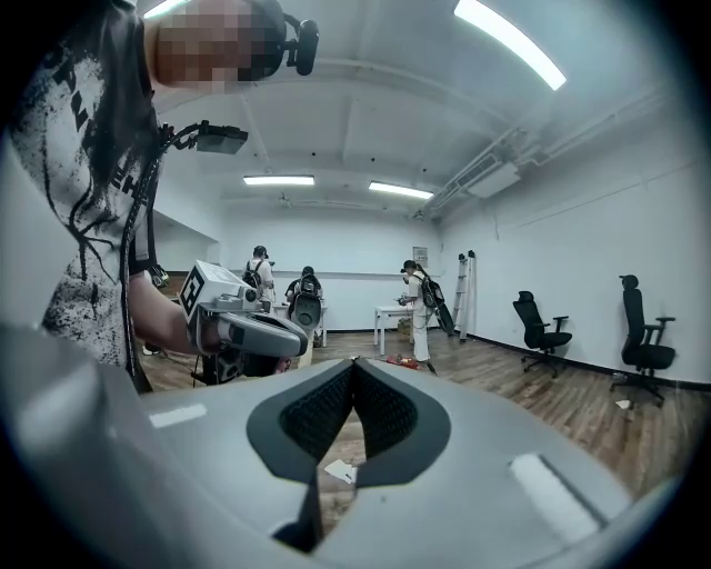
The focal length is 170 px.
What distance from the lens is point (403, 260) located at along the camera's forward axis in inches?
162.33

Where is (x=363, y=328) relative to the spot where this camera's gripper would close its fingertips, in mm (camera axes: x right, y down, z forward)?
(221, 1099, 3878)

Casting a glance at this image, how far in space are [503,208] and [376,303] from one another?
335.3 centimetres

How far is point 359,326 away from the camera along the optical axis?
3969mm

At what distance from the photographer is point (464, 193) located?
3008mm

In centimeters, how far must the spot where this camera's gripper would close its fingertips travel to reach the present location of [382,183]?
297.7

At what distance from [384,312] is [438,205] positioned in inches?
110.05

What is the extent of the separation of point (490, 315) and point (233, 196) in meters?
5.996

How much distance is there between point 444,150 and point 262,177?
9.997 feet

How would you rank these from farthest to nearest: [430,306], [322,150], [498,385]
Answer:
[322,150]
[430,306]
[498,385]

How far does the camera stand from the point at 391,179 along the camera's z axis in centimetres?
291.2

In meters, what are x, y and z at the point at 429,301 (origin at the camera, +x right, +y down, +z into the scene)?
(1.019, 0.286, 2.190)

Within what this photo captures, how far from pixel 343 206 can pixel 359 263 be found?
1.415 m

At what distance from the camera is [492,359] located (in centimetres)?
196.5

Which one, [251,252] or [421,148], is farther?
[251,252]

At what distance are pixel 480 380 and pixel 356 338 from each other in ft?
8.100

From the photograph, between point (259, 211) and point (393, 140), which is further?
point (259, 211)

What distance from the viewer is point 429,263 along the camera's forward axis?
4.241m

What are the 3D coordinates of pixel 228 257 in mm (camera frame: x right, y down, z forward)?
(-3008, -561, 3437)

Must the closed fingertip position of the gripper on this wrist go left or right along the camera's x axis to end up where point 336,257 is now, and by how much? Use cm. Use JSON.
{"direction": "left", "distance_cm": 43.1}

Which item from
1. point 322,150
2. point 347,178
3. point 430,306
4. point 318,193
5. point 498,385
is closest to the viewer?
point 498,385

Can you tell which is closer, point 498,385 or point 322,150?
point 498,385

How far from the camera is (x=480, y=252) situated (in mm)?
2959

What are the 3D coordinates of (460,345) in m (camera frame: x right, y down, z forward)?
(2.021, 1.232, 2.809)

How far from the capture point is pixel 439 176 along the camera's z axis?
294.7 centimetres

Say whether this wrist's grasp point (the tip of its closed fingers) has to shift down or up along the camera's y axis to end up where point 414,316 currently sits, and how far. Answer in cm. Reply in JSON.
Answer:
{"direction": "down", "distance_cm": 44.9}

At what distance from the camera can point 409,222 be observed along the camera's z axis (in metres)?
4.163
